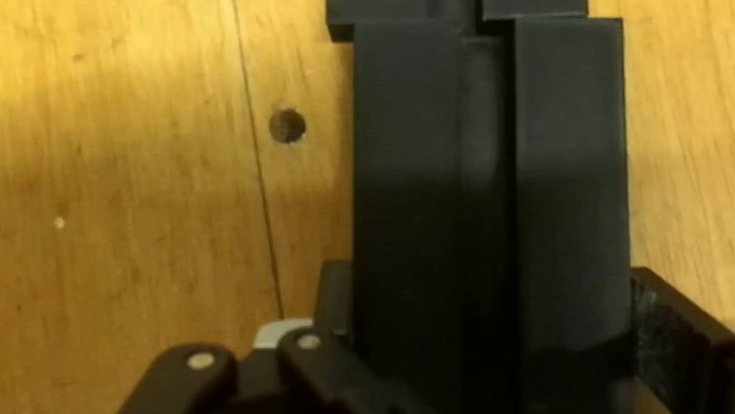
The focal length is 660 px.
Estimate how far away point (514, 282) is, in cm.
15.3
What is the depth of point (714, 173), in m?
0.17
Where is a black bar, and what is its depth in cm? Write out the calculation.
Pixel: (577, 356)
Edges: (517, 228), (627, 226)
Apparent span = √((627 - 517)² + (228 - 226)²) = 110 px
Physical span ≈ 2.5 cm
Distance from the camera = focal length × physical span / apparent span = 660 × 2.5 / 110 = 15.0 cm
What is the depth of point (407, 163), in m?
0.15
